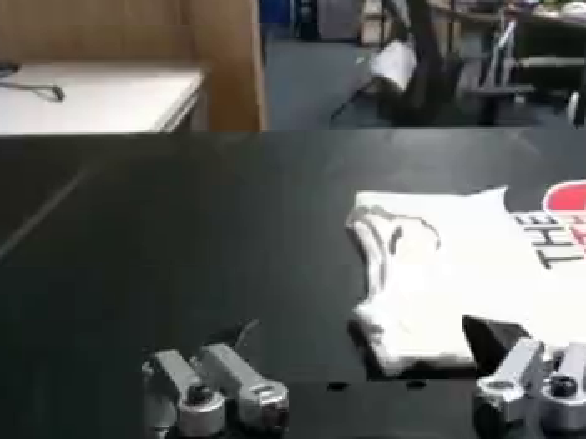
Q1. What's the distance from my viewpoint to the point at x=356, y=244?
A1. It's 49.3 cm away.

Q2. How far are the point at x=408, y=262 and the point at x=378, y=102 from each other?
A2. Roughly 373.9 cm.

Q3. Is the camera more than 60 cm away from the point at x=321, y=284? Answer yes or no.
A3. No

